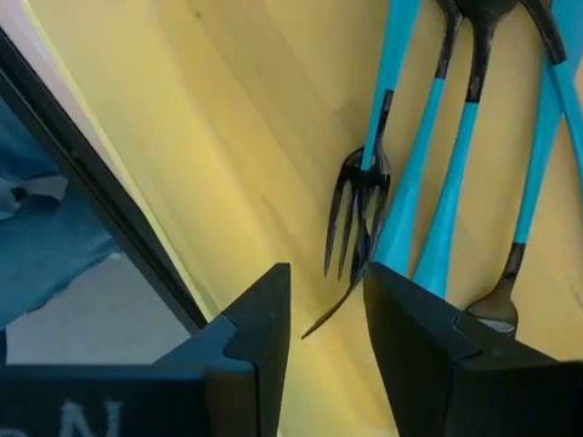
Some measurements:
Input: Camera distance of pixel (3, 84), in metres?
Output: Roughly 0.174 metres
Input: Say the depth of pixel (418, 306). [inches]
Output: Roughly 3.1 inches
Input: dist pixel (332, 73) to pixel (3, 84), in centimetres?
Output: Roughly 14.4 centimetres
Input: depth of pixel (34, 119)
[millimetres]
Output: Roughly 176 millimetres
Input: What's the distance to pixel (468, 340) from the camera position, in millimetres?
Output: Roughly 65 millimetres
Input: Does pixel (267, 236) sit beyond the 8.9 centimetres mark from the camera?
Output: Yes
